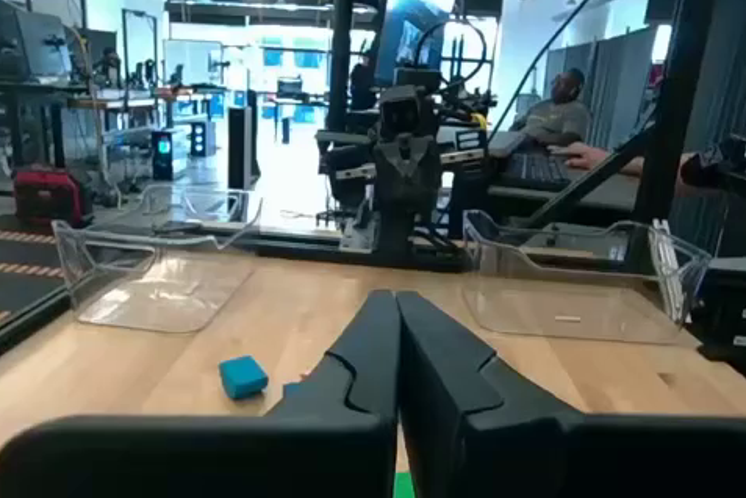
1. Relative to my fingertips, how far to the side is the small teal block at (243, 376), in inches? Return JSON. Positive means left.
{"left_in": 3.8}
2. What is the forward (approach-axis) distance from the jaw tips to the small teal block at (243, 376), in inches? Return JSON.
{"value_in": 10.3}
